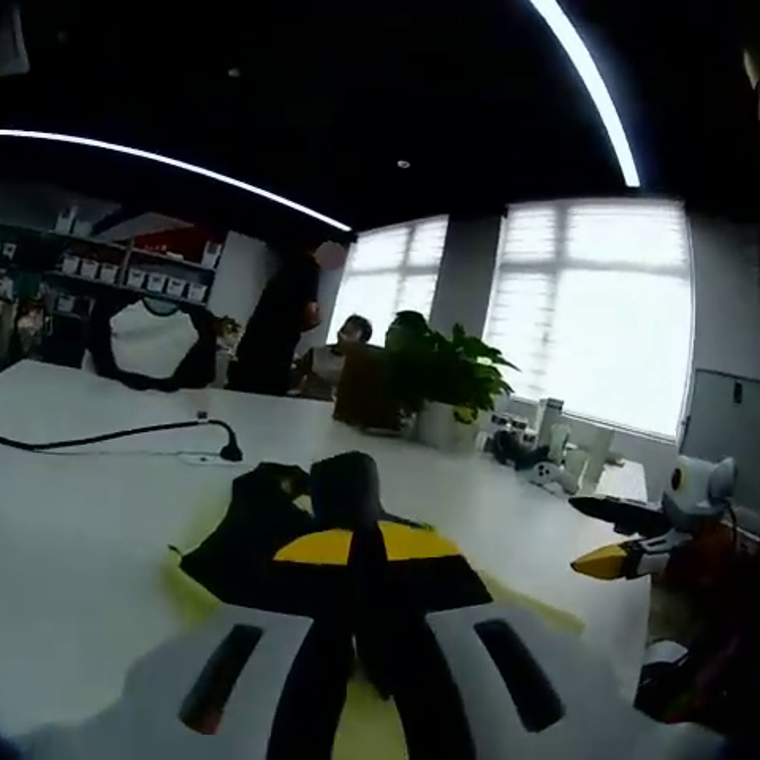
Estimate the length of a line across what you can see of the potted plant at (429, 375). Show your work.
Real size ~ 35.5 cm
Endpoints: (387, 348), (484, 411)
Size in the image = sqrt((484 - 387)**2 + (411 - 348)**2) = 116 px
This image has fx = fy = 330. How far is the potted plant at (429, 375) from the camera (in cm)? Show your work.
Distance = focal length * real size / size in the image = 330 * 35.5 / 116 = 101.0 cm
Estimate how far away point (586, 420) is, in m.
1.987
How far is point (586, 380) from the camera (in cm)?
203.0
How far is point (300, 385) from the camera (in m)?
2.336
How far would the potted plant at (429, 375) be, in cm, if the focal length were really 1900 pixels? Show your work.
Distance = focal length * real size / size in the image = 1900 * 35.5 / 116 = 581.5 cm
